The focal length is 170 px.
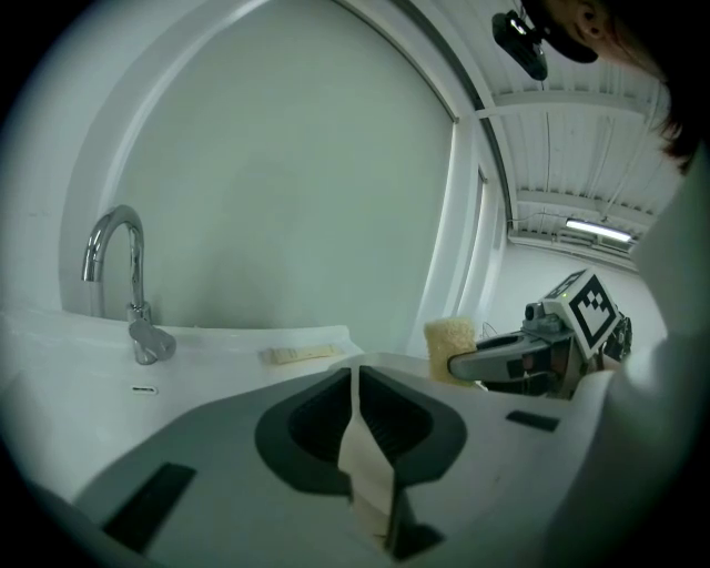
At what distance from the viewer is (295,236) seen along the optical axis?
1.659ft

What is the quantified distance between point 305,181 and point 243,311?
0.45 metres

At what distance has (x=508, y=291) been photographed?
2.21 meters

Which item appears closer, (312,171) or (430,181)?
(312,171)

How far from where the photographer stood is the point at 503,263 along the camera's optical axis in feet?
7.72

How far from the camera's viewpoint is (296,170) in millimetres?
446

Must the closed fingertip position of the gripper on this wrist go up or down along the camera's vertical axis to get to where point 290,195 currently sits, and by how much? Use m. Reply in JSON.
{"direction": "up", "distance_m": 0.323}

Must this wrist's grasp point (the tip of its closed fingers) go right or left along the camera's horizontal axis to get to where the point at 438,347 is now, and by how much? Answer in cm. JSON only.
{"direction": "right", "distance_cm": 8.9}

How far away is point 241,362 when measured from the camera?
0.986 ft

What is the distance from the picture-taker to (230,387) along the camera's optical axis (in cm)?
23.9

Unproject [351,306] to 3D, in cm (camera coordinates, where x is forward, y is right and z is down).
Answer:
(73.2, -1.8, 10.0)

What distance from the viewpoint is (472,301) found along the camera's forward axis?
1.74 m

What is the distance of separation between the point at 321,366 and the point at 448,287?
1.00 metres

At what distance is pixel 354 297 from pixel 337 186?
0.45 m

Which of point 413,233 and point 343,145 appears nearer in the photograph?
point 343,145

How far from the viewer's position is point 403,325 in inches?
42.44

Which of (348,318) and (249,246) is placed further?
(348,318)

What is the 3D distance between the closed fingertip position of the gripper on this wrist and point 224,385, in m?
0.31

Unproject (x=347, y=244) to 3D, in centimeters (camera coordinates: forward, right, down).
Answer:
(64.1, -2.8, -15.4)

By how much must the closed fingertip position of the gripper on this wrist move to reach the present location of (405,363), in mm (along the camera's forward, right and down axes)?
(216, 98, 114)

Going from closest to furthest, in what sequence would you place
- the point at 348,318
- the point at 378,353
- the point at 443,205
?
the point at 378,353, the point at 348,318, the point at 443,205

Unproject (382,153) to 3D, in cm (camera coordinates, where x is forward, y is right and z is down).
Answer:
(63.1, 12.0, -58.2)

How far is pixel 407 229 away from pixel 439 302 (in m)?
0.56

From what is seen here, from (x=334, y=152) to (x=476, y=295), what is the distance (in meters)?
2.02

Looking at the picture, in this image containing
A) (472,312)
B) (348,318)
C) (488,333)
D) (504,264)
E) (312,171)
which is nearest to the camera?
(312,171)

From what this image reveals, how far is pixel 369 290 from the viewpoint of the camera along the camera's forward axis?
0.78 m

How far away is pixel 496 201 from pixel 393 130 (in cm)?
184.2
